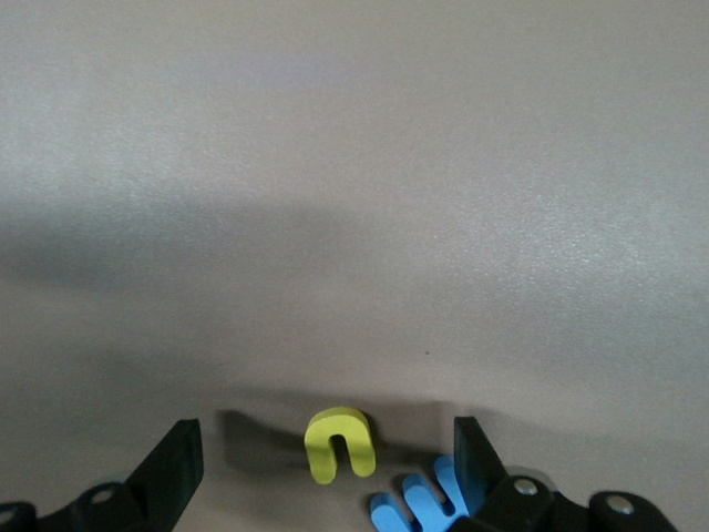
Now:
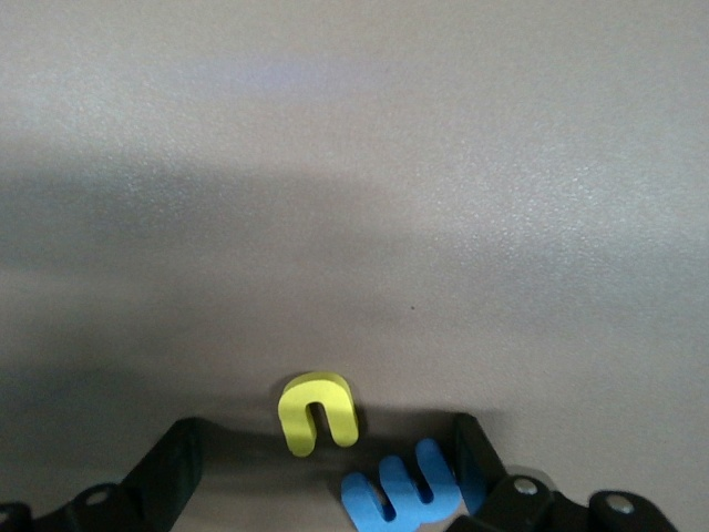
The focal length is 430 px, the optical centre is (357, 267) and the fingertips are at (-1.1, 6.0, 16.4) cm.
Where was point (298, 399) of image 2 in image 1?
[322, 431]
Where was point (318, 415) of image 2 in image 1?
[339, 445]
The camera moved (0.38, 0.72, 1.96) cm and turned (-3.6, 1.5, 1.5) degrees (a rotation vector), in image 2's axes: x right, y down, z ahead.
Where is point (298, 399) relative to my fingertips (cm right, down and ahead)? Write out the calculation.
Match in image 1: (322, 431)
Lens distortion: small
Without the rotation = (322, 431) rotated by (3.6, -1.5, -1.5) degrees = (315, 402)
Disparity in x = 315 - 298 = 17 px
Pixels from centre = 315 - 357 = -42 px
Depth = (focal length · move right - pixels from centre · move ahead) / disparity = (430 · 0.38 - (-42) · 1.96) / 17 = (163.4 - (-82.32)) / 17 = 245.72 / 17 = 14.5 cm
Right of the camera = (x - centre x) · depth / focal length = (298 - 357) · 14.5 / 430 = -2.0 cm
Down from the camera = (y - centre y) · depth / focal length = (399 - 267) · 14.5 / 430 = 4.5 cm
From the fingertips = (right, down, depth) - fingertips = (-2.0, 4.5, 14.5) - (-1.1, 6.0, 16.4) = (-0.9, -1.5, -1.9) cm
Between the fingers? maybe
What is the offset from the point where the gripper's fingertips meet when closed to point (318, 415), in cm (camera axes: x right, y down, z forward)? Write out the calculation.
Match in image 1: (339, 445)
Lens distortion: small
Without the rotation = (339, 445) rotated by (3.6, -1.5, -1.5) degrees = (332, 415)
Disparity in x = 332 - 318 = 14 px
Pixels from centre = 332 - 357 = -25 px
Depth = (focal length · move right - pixels from centre · move ahead) / disparity = (430 · 0.38 - (-25) · 1.96) / 14 = (163.4 - (-49)) / 14 = 212.4 / 14 = 15.2 cm
Right of the camera = (x - centre x) · depth / focal length = (318 - 357) · 15.2 / 430 = -1.4 cm
Down from the camera = (y - centre y) · depth / focal length = (415 - 267) · 15.2 / 430 = 5.2 cm
From the fingertips = (right, down, depth) - fingertips = (-1.4, 5.2, 15.2) - (-1.1, 6.0, 16.4) = (-0.3, -0.8, -1.2) cm
Between the fingers? yes
